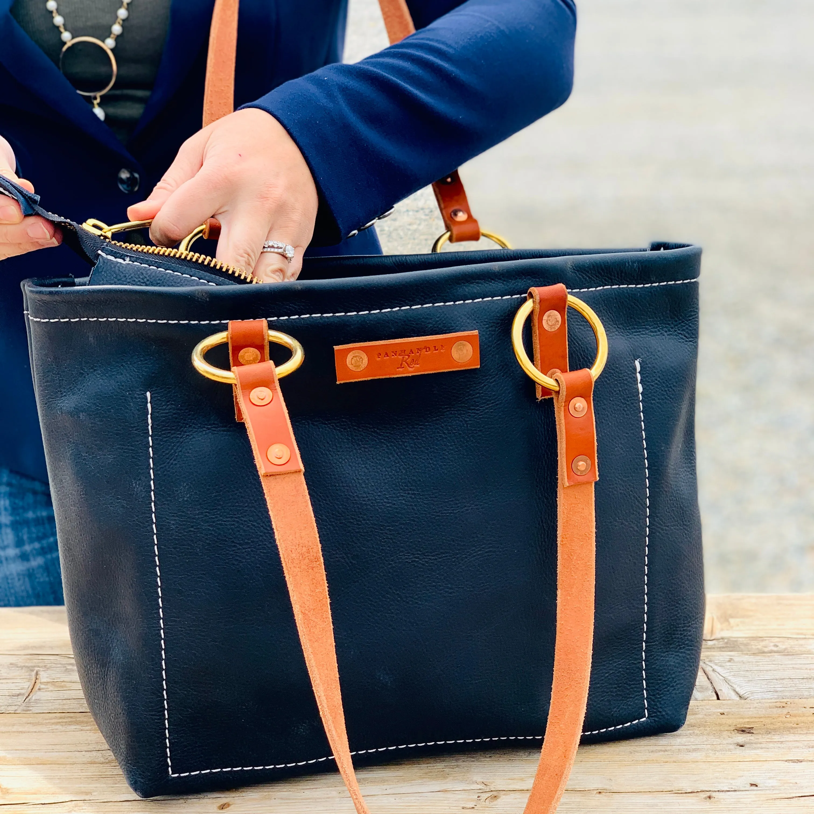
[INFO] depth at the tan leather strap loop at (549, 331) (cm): 74.0
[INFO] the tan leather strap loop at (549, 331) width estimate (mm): 18
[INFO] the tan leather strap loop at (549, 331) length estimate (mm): 57
